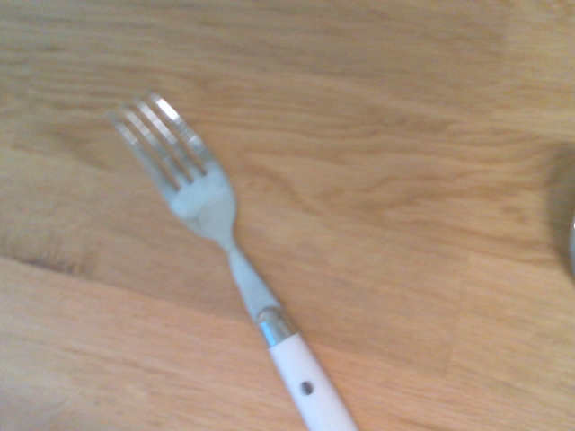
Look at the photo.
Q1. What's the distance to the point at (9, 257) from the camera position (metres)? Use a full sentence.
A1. As far as I can tell, the point at (9, 257) is 0.232 m from the camera.

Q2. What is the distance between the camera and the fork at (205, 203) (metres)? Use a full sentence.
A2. The distance between the lens and the fork at (205, 203) is 0.219 m.

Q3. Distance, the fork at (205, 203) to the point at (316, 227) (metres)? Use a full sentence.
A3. distance from the fork at (205, 203) to the point at (316, 227) is roughly 0.046 m

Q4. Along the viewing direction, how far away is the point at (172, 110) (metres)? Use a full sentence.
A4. The z-distance from the camera to the point at (172, 110) is 0.228 m.

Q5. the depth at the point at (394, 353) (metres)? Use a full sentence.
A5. The photo places the point at (394, 353) at a depth of 0.204 m.

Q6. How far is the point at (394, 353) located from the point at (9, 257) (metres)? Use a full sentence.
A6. The distance from the point at (394, 353) to the point at (9, 257) is 0.163 m.

